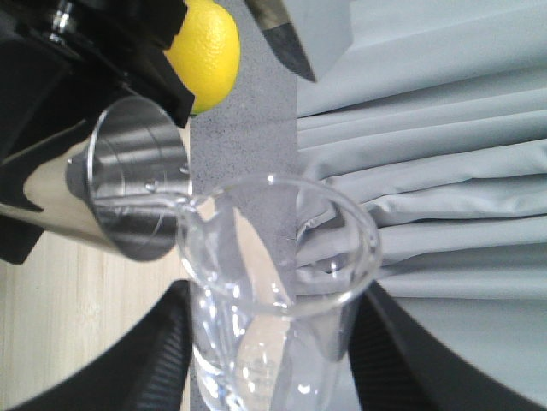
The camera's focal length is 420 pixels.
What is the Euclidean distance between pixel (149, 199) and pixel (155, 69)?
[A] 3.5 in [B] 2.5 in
B
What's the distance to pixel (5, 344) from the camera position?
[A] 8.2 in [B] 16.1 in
A
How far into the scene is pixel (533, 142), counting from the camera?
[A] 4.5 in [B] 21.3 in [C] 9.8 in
B
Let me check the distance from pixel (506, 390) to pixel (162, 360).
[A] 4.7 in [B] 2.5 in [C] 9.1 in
B
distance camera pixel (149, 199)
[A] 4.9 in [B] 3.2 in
A
